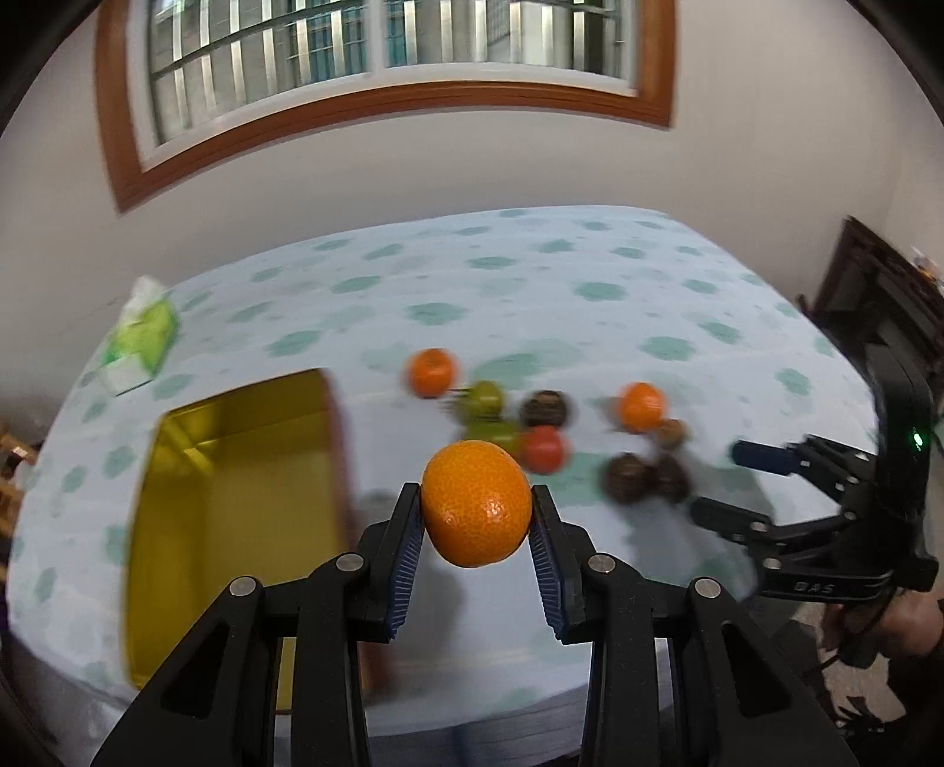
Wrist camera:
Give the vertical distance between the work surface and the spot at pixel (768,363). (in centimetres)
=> It's 0.0 cm up.
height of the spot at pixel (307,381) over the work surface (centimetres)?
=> It's 4.1 cm up.
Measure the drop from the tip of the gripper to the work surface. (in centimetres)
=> The tips are 10.2 cm up.
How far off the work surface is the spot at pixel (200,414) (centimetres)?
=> Its height is 3.8 cm.
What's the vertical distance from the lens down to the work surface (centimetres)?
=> The camera is at 22.1 cm.
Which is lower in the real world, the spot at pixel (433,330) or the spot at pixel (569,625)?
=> It's the spot at pixel (433,330).
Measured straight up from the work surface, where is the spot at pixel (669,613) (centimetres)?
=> Its height is 14.9 cm.
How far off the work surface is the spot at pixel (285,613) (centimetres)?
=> It's 15.1 cm up.
